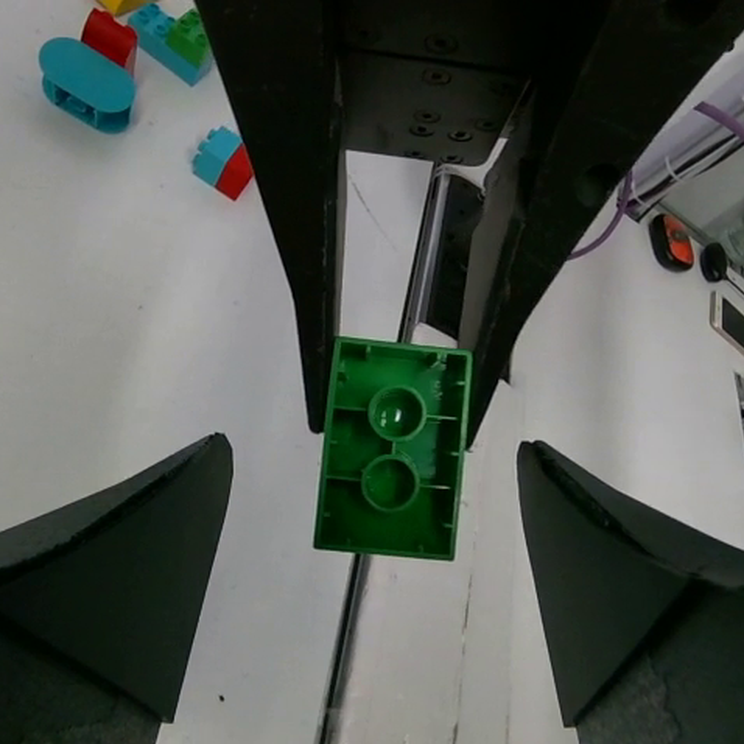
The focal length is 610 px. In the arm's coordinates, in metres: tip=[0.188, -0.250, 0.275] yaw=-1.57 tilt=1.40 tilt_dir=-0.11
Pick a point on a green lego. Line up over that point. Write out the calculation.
Green lego: at (396, 411)
Where the gripper would land: (372, 449)
Gap right in the picture ≈ -0.001 m
Gap up in the picture ≈ 0.005 m
Picture right, in the arm's axes = (cos(yaw), sin(yaw)) = (cos(-1.57), sin(-1.57)) = (0.001, -1.000)
Picture up, in the arm's axes = (-sin(yaw), cos(yaw)) = (1.000, 0.001)
Move = gap right * picture right + gap up * picture up = -0.001 * (0.001, -1.000) + 0.005 * (1.000, 0.001) = (0.005, 0.001) m
Goal = tip + move = (0.188, -0.250) + (0.005, 0.001) = (0.193, -0.249) m
Length of the move = sqrt(0.005^2 + 0.001^2) = 0.005 m
Lined up already (within 0.02 m)? 0.005 < 0.02, so yes
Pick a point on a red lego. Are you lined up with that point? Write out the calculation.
Red lego: at (115, 39)
Where the gripper would land: (372, 449)
Gap right in the picture ≈ -0.105 m
Gap up in the picture ≈ 0.348 m
Picture right, in the arm's axes = (cos(yaw), sin(yaw)) = (cos(-1.57), sin(-1.57)) = (0.001, -1.000)
Picture up, in the arm's axes = (-sin(yaw), cos(yaw)) = (1.000, 0.001)
Move = gap right * picture right + gap up * picture up = -0.105 * (0.001, -1.000) + 0.348 * (1.000, 0.001) = (0.348, 0.105) m
Goal = tip + move = (0.188, -0.250) + (0.348, 0.105) = (0.536, -0.145) m
Length of the move = sqrt(0.348^2 + 0.105^2) = 0.363 m
Lined up (within 0.02 m)? 0.363 >= 0.02, so no
